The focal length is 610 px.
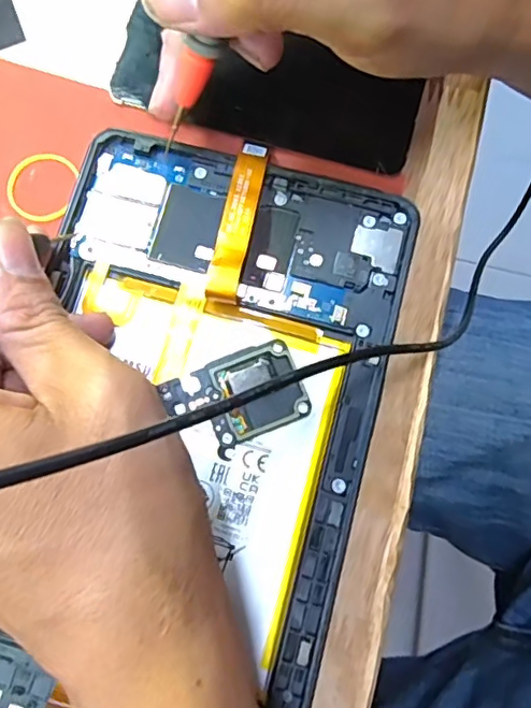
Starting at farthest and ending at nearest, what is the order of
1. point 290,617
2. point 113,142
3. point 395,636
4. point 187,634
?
point 395,636, point 113,142, point 290,617, point 187,634

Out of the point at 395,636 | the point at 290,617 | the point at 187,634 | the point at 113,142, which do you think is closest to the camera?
the point at 187,634

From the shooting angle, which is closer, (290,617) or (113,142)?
(290,617)

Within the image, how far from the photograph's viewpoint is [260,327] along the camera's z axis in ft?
0.69

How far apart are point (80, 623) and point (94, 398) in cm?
5.0

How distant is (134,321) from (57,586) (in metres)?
0.10

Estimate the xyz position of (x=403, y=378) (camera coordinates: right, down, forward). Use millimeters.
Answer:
(49, 8, 222)

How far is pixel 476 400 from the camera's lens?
1.131 ft

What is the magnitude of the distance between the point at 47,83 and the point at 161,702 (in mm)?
215

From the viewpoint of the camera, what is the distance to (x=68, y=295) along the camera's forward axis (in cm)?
21.3

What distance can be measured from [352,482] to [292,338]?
0.169 feet

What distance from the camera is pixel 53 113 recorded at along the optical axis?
22.7 centimetres

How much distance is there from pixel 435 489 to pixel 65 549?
276 millimetres

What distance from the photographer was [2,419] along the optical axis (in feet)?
0.44

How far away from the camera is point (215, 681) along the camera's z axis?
0.14 meters

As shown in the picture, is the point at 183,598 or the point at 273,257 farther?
the point at 273,257

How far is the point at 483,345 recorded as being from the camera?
35.3 cm

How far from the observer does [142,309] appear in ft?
0.69

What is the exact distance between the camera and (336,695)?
0.21m

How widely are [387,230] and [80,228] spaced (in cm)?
11.1

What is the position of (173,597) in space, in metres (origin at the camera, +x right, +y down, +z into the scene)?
(-0.021, 0.056, 0.143)

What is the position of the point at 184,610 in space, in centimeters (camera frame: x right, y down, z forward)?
(-1.9, 5.9, 14.4)
